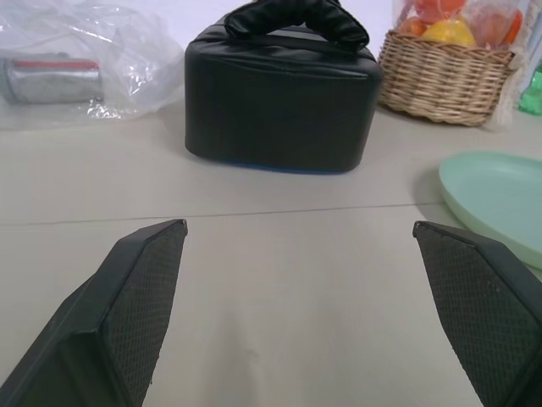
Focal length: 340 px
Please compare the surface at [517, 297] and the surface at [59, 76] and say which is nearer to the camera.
Closer: the surface at [517, 297]

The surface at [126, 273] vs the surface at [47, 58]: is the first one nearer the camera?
Yep.

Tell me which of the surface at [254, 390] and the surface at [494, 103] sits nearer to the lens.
I'd say the surface at [254, 390].

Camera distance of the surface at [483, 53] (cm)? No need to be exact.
I'd estimate 44 cm.

